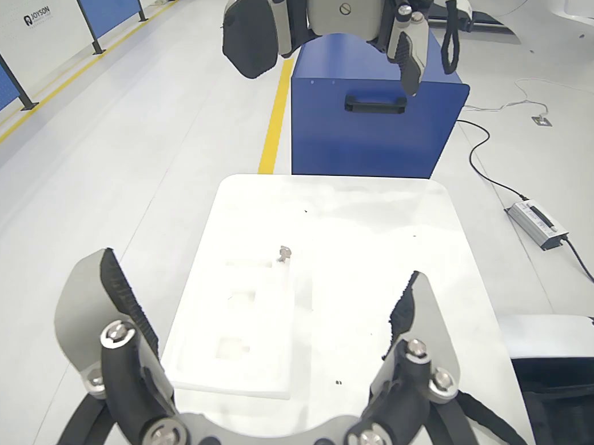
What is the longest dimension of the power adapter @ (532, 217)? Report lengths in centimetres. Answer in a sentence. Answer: Along its longest axis, the power adapter @ (532, 217) measures 28 cm.
